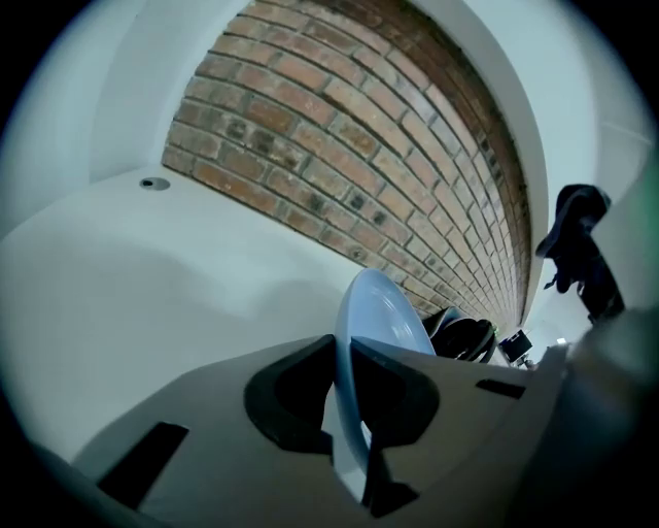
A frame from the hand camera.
From where the picture was taken, point (355, 168) is about 32.4 centimeters away.
Checking point (455, 301) against point (268, 286), the one with less depth is point (268, 286).
The depth at point (207, 195) is 27.8 centimeters.
From the lens, point (300, 169) is about 31.2 centimeters away.
Measured from the camera, point (287, 176) is 31.6 centimeters away.
The depth of point (257, 179) is 31.0 centimeters.
The straight-line distance between point (455, 301) and point (268, 286) is 94.9 centimeters.
